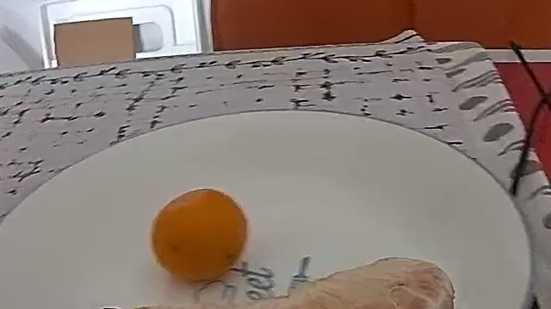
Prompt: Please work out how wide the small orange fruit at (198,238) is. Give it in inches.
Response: Approximately 1.5 inches.

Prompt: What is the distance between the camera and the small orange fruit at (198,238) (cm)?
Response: Approximately 24.0 centimetres.

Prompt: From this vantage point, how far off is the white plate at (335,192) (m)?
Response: Approximately 0.285 metres.

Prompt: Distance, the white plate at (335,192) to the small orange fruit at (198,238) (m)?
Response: Approximately 0.073 metres.

